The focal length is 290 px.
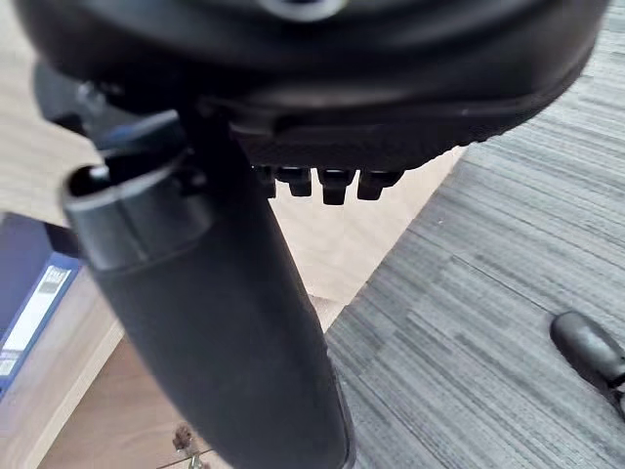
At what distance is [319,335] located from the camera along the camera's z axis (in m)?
0.072

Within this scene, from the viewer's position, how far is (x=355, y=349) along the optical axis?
2.115 ft

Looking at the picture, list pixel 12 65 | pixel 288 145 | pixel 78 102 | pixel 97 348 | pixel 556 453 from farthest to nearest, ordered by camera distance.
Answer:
pixel 556 453 → pixel 97 348 → pixel 12 65 → pixel 288 145 → pixel 78 102

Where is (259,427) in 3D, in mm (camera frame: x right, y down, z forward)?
(-13, 40, 62)

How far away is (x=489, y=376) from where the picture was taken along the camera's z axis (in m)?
0.516

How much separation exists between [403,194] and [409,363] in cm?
34.5

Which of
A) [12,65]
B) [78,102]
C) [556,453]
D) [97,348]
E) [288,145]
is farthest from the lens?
[556,453]

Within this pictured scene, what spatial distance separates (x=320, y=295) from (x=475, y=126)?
61.4 cm

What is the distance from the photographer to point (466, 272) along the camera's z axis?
58.0cm

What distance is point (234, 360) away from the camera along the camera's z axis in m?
0.055

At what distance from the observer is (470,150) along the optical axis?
64.3 cm

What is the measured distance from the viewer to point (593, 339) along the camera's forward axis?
46.0 cm

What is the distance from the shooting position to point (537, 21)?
45 mm

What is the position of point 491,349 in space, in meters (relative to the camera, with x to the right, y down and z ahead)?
(0.308, 0.199, 0.526)

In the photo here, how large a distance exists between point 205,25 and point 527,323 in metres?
0.628

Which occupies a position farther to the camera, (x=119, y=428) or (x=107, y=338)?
(x=119, y=428)

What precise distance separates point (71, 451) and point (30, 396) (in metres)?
0.172

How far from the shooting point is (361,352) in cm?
63.6

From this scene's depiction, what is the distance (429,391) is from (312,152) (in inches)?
23.95

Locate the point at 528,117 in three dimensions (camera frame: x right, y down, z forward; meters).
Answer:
(0.046, -0.026, 0.065)

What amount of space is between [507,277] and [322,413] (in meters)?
0.589

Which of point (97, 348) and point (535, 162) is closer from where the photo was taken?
point (97, 348)
